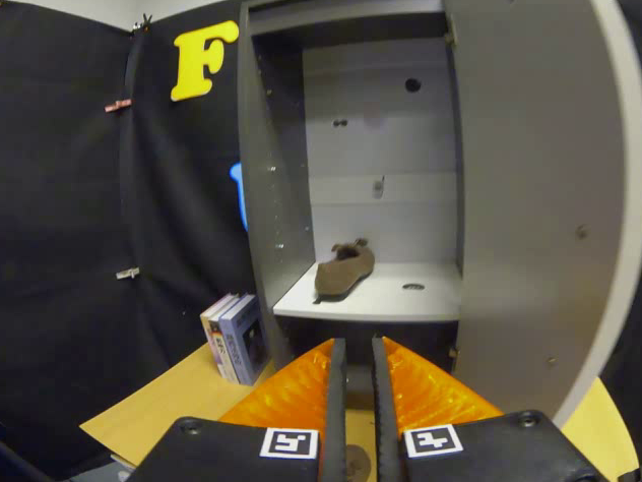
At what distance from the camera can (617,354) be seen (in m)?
0.722

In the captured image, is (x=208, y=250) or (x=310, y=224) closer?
(x=310, y=224)

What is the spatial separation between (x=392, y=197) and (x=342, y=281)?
28.2 cm

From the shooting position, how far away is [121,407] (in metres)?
0.626

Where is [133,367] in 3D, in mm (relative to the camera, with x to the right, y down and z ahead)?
(-737, 583, 1064)

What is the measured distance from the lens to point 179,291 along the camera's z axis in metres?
1.110

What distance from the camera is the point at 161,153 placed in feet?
3.153

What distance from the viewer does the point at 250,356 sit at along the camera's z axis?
794mm

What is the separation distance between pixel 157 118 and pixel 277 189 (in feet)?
2.158

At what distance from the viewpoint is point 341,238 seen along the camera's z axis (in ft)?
2.701

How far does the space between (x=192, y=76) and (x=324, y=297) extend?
2.832ft

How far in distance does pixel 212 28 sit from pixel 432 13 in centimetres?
79.8

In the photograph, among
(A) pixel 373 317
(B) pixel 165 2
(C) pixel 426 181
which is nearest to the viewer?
(A) pixel 373 317

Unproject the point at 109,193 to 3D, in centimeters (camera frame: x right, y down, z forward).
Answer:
(-72.4, -15.7, 95.7)

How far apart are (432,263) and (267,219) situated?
41.6 cm

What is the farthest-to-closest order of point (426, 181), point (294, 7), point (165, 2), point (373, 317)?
1. point (165, 2)
2. point (426, 181)
3. point (373, 317)
4. point (294, 7)

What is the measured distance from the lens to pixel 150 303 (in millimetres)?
1128

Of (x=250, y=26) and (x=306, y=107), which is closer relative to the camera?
(x=250, y=26)

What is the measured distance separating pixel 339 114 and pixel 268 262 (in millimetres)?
429

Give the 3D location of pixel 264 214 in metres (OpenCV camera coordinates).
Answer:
(-0.097, -0.051, 0.565)

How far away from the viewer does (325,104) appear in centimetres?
72.6

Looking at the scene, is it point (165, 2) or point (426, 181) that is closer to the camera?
point (426, 181)

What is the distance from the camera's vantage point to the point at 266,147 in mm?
555
